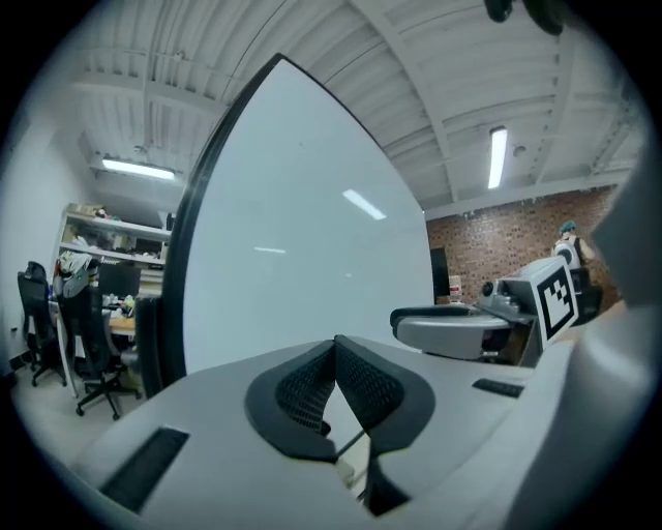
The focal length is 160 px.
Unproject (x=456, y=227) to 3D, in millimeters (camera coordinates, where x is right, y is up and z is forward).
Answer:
(2356, 672, 2472)

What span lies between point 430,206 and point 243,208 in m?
3.549

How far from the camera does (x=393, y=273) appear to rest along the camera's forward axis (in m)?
0.434

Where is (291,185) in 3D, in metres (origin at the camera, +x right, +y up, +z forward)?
(-0.059, 0.110, 0.206)

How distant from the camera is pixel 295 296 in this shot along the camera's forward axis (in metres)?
0.192

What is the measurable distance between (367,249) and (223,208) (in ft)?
0.909

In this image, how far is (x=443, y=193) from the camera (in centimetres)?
245.4

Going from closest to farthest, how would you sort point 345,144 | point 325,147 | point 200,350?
point 200,350
point 325,147
point 345,144

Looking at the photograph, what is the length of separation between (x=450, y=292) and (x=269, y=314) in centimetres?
267.7

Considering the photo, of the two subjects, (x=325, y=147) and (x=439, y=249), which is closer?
(x=325, y=147)

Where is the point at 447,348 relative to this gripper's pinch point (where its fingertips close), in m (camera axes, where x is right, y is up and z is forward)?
(0.079, -0.012, -0.016)

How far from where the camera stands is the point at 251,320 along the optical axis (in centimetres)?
14.8

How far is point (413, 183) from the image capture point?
7.571 ft

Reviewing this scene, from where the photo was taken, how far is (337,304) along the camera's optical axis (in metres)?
0.247

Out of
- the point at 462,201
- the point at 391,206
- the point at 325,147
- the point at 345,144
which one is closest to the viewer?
the point at 325,147

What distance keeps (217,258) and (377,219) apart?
1.198 ft

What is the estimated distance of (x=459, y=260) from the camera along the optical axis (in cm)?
238.3

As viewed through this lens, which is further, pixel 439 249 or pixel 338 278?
pixel 439 249

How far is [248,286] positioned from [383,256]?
331mm

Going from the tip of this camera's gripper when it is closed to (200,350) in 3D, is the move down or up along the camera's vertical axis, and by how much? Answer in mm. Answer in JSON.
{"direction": "down", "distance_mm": 26}

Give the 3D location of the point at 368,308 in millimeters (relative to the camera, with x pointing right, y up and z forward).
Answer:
(76, -97, 315)

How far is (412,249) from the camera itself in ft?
2.061

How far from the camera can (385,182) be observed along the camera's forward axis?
1.629ft

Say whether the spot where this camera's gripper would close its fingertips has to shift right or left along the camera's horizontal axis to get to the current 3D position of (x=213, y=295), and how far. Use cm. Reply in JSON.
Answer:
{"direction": "left", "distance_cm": 11.9}

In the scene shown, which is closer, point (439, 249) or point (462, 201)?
point (439, 249)

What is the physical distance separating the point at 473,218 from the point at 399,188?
2872 millimetres

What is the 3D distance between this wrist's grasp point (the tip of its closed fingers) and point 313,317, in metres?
0.107
